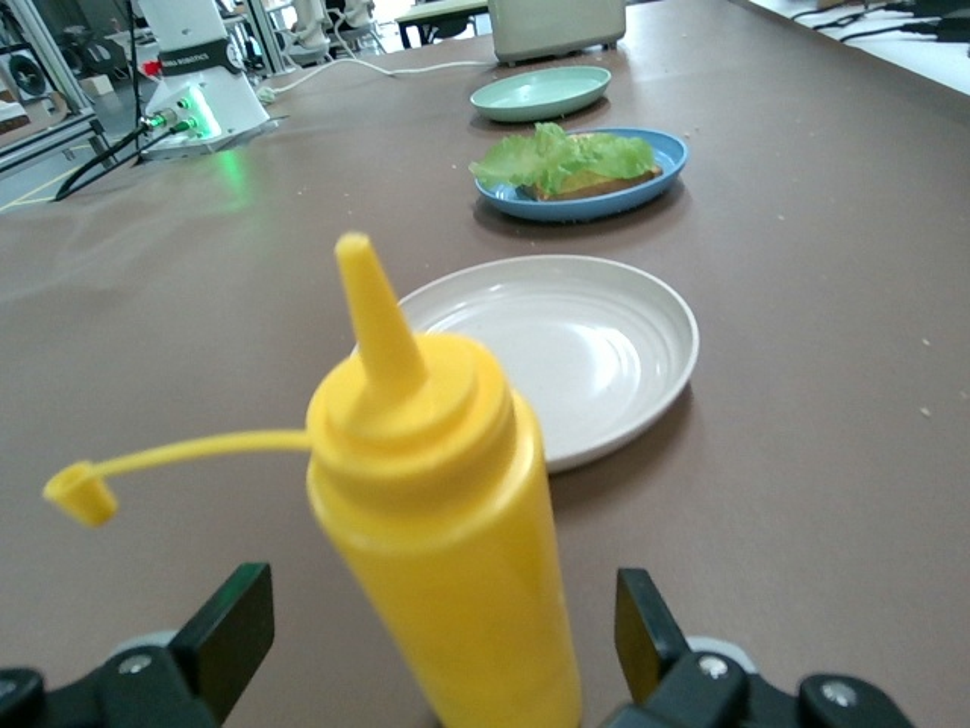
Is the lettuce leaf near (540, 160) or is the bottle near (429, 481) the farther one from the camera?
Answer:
The lettuce leaf lies farther out.
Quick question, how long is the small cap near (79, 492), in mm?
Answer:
About 15 mm, I think.
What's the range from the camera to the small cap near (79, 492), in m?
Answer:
About 0.12 m from the camera.
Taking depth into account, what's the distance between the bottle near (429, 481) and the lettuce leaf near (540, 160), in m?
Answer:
My estimate is 0.50 m.
